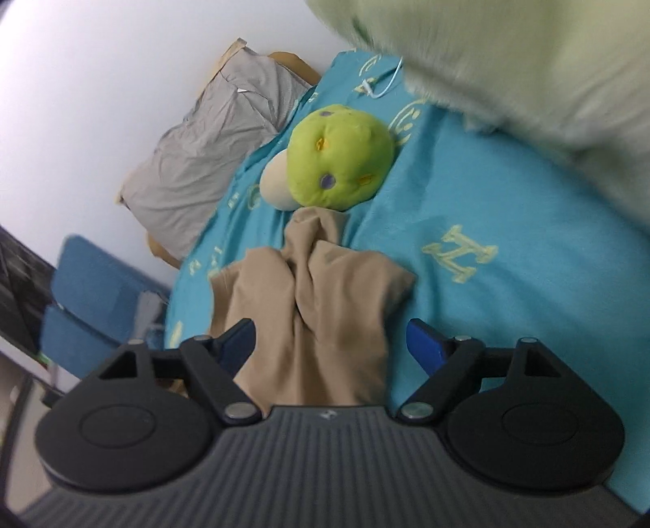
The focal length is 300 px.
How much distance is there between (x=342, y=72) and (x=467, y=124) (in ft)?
1.858

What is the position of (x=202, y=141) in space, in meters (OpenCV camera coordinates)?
(-0.367, -0.320, 0.773)

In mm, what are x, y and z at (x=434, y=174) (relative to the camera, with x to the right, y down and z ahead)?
(81, -61, 219)

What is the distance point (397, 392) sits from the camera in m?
0.133

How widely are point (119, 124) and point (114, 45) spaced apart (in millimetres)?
327

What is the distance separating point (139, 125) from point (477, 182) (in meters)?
1.118

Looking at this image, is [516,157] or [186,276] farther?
[186,276]

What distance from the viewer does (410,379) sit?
0.132 m

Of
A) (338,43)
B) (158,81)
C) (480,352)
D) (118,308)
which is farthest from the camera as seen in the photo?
(118,308)

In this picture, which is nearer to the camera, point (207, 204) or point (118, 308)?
point (207, 204)

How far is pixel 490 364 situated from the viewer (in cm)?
8.1

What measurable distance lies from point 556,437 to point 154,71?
1212mm

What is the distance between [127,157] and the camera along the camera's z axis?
89.4 centimetres

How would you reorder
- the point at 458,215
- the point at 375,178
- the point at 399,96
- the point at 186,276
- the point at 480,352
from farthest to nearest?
the point at 186,276 → the point at 399,96 → the point at 375,178 → the point at 458,215 → the point at 480,352

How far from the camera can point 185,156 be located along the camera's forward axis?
783 mm

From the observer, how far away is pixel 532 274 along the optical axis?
0.126 m

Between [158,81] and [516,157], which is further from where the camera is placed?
[158,81]

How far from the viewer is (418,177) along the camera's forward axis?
0.758 ft

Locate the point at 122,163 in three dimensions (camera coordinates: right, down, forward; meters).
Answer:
(-0.774, -0.335, 0.898)

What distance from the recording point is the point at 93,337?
1079mm

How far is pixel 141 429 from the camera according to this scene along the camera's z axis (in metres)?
0.044

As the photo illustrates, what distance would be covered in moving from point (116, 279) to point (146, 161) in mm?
555

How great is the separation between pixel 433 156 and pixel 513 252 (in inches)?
4.73
